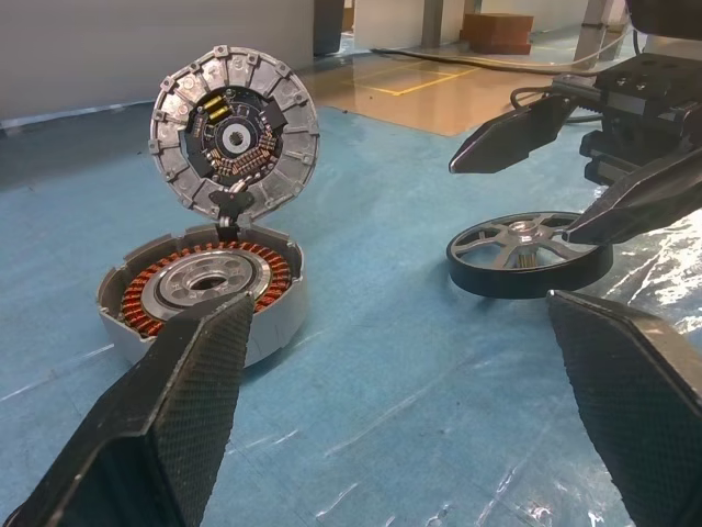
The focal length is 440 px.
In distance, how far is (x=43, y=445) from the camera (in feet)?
0.55

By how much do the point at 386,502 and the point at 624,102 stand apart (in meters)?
0.20

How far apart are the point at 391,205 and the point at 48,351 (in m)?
0.23

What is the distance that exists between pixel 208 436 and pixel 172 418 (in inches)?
0.58

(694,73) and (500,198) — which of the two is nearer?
(694,73)

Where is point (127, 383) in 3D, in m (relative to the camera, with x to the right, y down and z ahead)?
(-0.035, 0.018, 0.067)

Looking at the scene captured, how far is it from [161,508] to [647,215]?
0.582 feet

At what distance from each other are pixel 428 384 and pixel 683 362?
131 mm

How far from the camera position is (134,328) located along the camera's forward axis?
17.7cm

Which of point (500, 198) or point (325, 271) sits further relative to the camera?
point (500, 198)

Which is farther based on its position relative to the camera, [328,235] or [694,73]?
[328,235]

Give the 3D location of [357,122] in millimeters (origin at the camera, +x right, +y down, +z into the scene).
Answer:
(7, -168, 504)

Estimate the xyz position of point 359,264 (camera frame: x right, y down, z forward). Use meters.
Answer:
(0.005, -0.001, 0.267)

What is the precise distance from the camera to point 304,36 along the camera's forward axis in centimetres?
74.8

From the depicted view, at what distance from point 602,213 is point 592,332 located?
9.4 cm

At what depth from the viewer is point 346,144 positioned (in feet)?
1.45

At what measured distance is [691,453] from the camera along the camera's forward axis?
60mm

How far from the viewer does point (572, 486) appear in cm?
15.2

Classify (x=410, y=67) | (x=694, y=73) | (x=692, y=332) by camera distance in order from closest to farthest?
1. (x=694, y=73)
2. (x=692, y=332)
3. (x=410, y=67)

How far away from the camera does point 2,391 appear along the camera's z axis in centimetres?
19.0

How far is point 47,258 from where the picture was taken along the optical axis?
28.0 centimetres

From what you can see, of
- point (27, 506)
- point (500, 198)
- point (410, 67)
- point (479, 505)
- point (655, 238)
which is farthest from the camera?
point (410, 67)

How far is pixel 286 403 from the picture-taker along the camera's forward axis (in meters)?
0.18
